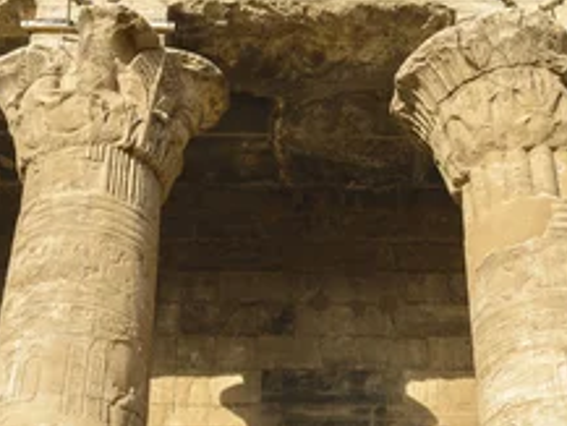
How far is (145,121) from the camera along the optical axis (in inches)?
286

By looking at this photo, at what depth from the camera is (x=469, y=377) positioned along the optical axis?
9.88m

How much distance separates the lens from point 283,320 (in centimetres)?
1027

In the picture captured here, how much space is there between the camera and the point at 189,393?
982 centimetres

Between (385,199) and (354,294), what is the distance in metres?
1.16

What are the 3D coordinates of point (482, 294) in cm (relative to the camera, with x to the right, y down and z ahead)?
(124, 51, 665)

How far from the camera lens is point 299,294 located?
10465mm

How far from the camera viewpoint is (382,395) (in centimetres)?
979

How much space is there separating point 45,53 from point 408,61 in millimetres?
2546

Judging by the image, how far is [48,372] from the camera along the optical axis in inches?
236

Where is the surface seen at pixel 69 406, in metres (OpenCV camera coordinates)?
(-1.18, 1.06, 5.86)

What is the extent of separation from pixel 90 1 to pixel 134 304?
2.45 meters

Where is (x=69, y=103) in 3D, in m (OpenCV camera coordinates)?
(-1.42, -0.72, 7.30)

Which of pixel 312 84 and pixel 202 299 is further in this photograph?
pixel 202 299

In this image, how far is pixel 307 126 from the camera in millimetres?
10070

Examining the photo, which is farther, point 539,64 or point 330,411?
point 330,411

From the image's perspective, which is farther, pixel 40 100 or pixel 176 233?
pixel 176 233

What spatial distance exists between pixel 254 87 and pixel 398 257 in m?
2.87

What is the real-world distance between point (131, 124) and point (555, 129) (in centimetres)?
281

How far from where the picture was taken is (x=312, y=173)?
10.8 m

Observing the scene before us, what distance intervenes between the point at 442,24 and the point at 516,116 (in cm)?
117

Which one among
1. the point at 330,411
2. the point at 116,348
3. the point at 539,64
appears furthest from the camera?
the point at 330,411

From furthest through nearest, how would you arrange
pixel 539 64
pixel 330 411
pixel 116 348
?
pixel 330 411 → pixel 539 64 → pixel 116 348
